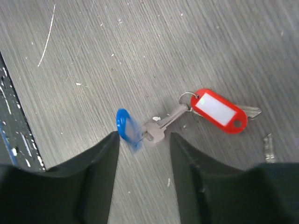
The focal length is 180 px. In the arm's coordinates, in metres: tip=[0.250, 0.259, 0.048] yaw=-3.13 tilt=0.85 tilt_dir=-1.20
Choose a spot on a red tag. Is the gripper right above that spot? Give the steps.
Red tag: pixel (217, 111)
Spot straight below the gripper: (154, 130)
Gap right in the image ~ 0.054 m
Gap up in the image ~ 0.019 m
Image right, in the arm's axes = (cos(yaw), sin(yaw)) = (cos(-3.13), sin(-3.13)) = (-1.000, -0.012)
Image up, in the arm's axes = (-sin(yaw), cos(yaw)) = (0.012, -1.000)
Move = gap right * image right + gap up * image up = 0.054 * (-1.000, -0.012) + 0.019 * (0.012, -1.000) = (-0.054, -0.020) m
New position = tip + move = (0.250, 0.259) + (-0.054, -0.020) = (0.196, 0.239) m
Distance to move = sqrt((-0.054)**2 + (-0.020)**2) = 0.058 m
Lined up (within 0.02 m)? 0.058 >= 0.02, so no
